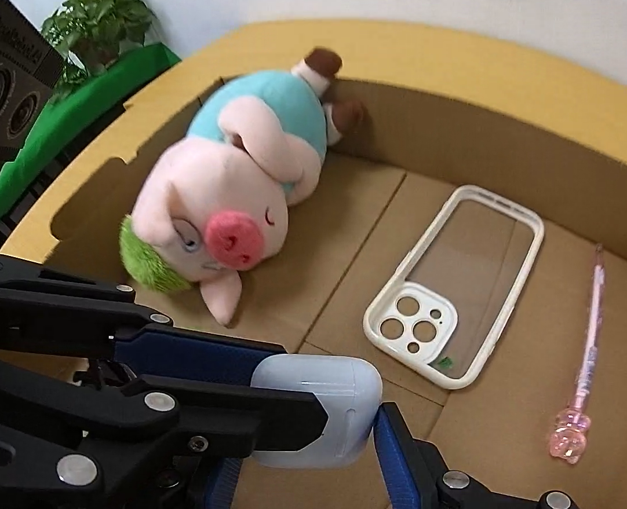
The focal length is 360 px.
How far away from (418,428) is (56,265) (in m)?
0.268

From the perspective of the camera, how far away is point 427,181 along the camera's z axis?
26.3 centimetres

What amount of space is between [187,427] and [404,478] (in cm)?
5.4

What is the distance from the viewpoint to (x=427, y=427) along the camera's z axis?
0.530ft

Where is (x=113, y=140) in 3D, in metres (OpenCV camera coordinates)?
(-0.303, -0.189, 0.466)

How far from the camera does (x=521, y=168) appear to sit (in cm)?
20.4

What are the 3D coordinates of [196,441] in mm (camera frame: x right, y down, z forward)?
(-27, 42, 69)

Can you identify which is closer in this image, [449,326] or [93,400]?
[93,400]

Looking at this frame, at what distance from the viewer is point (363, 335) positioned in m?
0.199

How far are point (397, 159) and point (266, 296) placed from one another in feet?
0.482

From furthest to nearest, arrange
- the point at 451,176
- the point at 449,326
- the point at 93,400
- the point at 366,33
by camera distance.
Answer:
the point at 366,33, the point at 451,176, the point at 449,326, the point at 93,400

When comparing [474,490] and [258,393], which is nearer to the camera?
[474,490]

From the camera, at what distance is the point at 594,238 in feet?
0.644

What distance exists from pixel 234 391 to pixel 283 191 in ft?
0.517

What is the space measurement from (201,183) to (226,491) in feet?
0.497

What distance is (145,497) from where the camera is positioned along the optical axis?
0.056m

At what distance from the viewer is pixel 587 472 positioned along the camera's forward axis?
122mm

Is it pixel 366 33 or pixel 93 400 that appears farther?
pixel 366 33

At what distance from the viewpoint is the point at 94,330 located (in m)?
0.098

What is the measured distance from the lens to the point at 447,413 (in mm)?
164

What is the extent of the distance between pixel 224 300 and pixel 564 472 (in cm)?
23.1

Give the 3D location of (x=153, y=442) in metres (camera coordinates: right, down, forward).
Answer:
(-0.033, 0.036, 0.058)

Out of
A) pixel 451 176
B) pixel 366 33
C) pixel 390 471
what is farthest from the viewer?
pixel 366 33
